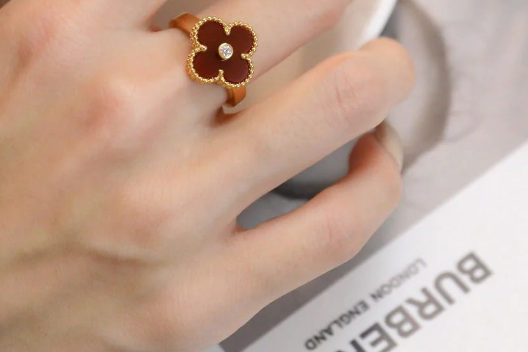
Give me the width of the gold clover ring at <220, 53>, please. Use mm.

19

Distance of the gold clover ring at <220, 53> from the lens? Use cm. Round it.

22

